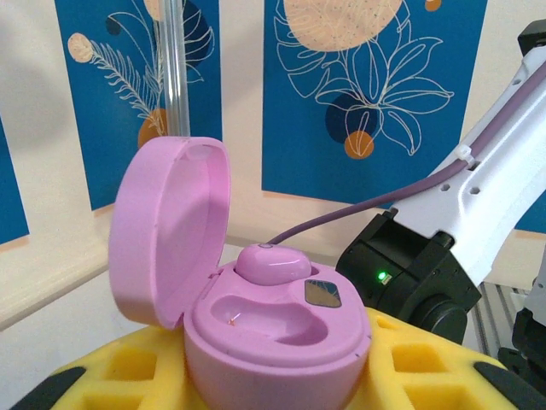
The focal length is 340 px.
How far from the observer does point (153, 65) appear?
2.589ft

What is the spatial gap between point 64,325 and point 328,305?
0.62 m

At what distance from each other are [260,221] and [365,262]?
65.5cm

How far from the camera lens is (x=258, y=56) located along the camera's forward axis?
2.471ft

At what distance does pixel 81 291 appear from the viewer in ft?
2.10

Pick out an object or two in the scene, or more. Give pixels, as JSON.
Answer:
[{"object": "pink case", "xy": [273, 337]}]

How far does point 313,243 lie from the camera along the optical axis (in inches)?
32.79

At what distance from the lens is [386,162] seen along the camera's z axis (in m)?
0.70

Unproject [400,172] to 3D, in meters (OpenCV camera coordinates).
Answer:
(0.265, -0.065, 0.700)

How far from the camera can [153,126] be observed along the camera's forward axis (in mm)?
820

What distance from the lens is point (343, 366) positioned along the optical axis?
6.4 cm

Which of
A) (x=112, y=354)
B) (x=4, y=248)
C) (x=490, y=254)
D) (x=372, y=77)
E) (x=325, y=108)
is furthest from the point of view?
(x=325, y=108)

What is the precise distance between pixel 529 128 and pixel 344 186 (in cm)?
54.6

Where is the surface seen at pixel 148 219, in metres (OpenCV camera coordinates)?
(-0.025, 0.003, 0.066)

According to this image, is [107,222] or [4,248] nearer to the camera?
[4,248]

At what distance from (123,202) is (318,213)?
0.75 meters

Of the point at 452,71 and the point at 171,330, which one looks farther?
the point at 452,71

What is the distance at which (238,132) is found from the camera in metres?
0.83
